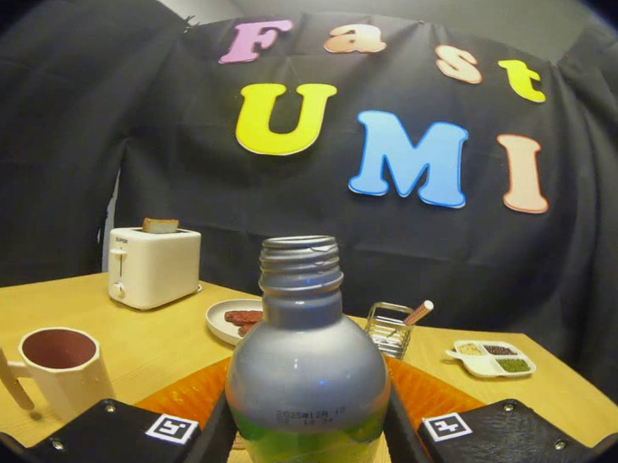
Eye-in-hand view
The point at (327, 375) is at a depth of 77mm.
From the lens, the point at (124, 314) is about 390mm away.
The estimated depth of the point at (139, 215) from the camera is 866mm.
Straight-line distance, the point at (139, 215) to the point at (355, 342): 1003mm.
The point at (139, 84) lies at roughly 878mm from the camera.
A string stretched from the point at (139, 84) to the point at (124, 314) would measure 1125mm.
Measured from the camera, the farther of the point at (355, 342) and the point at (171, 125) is the point at (171, 125).
